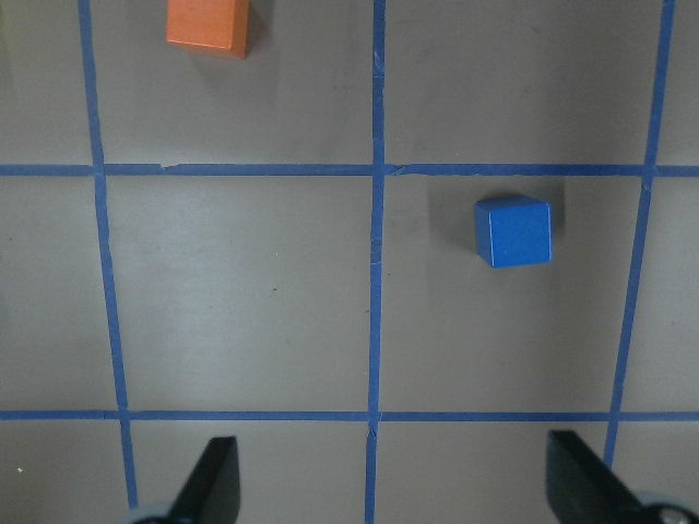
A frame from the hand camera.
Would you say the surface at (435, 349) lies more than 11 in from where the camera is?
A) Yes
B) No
A

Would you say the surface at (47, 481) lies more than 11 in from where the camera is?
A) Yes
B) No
A

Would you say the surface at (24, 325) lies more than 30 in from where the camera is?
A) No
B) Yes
A

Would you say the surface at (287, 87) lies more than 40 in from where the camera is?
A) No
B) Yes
A

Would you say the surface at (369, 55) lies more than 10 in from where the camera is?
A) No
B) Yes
B

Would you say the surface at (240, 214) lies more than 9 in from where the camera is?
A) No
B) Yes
B

